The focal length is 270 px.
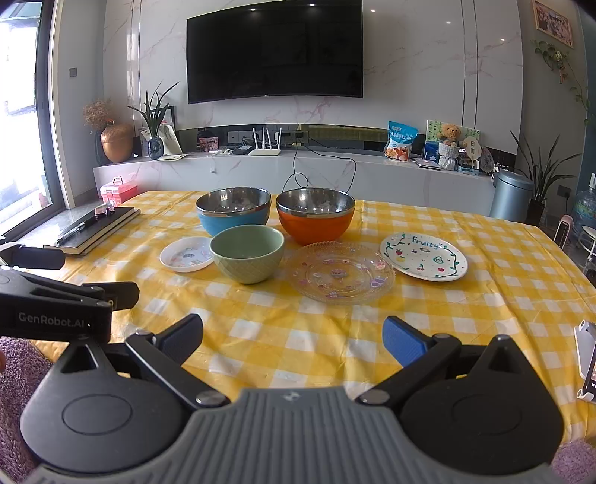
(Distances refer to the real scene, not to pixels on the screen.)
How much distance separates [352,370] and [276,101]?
6.058ft

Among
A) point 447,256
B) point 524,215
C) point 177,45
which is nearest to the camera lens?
point 447,256

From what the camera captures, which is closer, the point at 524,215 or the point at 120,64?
the point at 524,215

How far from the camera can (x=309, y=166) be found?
1.62 m

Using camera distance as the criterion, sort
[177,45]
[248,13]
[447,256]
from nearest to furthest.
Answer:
[447,256] → [248,13] → [177,45]

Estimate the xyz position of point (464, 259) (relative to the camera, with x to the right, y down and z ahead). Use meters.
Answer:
(0.275, 0.014, 0.389)

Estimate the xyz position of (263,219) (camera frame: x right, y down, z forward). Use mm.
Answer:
(-47, -51, 443)

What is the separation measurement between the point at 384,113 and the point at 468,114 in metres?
0.60

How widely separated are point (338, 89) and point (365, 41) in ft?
1.33

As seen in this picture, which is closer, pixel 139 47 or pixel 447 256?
pixel 447 256

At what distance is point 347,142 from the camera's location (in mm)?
1761

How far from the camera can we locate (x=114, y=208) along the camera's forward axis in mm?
584

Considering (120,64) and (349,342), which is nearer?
(349,342)

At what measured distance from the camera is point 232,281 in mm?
374

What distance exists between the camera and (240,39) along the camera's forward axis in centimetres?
142.6

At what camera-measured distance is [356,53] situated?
4.423 feet

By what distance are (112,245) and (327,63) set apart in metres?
1.59

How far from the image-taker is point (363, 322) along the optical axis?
303 mm

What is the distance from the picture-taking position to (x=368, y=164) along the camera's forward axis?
153.6cm

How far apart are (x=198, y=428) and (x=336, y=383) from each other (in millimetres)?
215

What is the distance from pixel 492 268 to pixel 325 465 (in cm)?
48.2

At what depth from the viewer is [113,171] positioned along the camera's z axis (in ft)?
6.43

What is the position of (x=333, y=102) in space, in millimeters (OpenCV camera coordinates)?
(262, -970, 1628)
